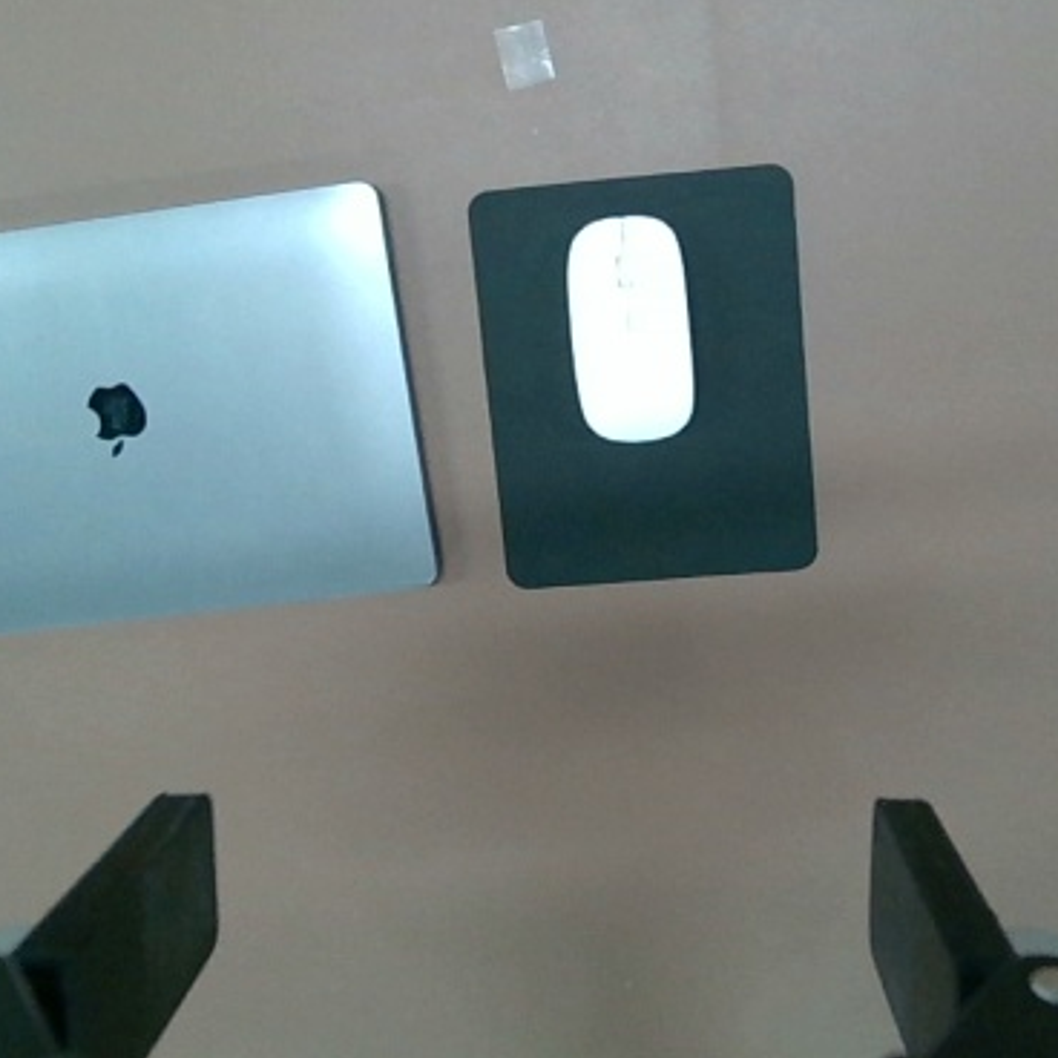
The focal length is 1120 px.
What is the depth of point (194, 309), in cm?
56.7
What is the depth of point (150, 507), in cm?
58.4
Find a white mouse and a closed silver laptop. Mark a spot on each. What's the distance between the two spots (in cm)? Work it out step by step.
White mouse: pixel (631, 329), depth ≈ 56.6 cm
Closed silver laptop: pixel (127, 409), depth ≈ 57.6 cm
Difference in the image plane ≈ 26.4 cm
Depth difference = 57.6 - 56.6 = 1.0 cm
Total distance = √(difference in the image plane² + depth difference²) = √(26.4² + 1.0²) = 26.4 cm
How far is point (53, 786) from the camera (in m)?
0.624
